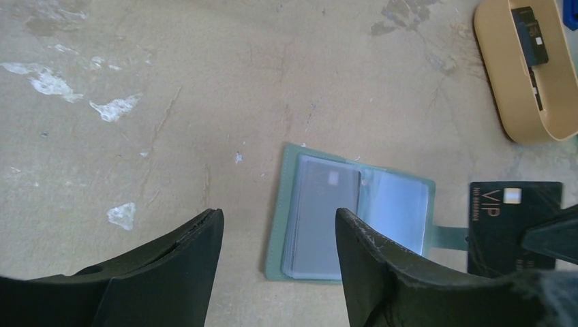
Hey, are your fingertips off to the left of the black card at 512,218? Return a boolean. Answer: true
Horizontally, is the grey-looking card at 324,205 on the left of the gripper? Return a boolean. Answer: false
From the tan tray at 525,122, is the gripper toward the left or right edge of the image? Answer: left
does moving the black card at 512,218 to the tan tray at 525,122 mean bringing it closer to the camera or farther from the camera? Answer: farther
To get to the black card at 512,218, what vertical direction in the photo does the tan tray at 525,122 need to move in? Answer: down
